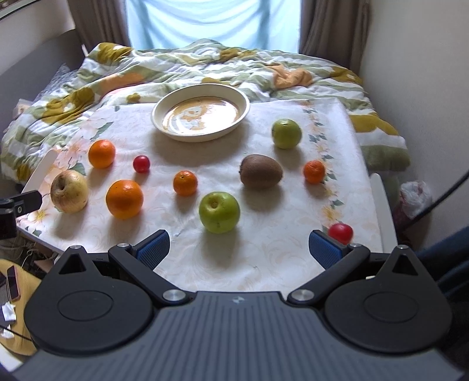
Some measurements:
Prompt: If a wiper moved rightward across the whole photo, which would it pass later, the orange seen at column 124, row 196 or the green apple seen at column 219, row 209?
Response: The green apple.

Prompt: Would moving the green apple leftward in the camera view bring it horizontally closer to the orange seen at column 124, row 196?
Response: Yes.

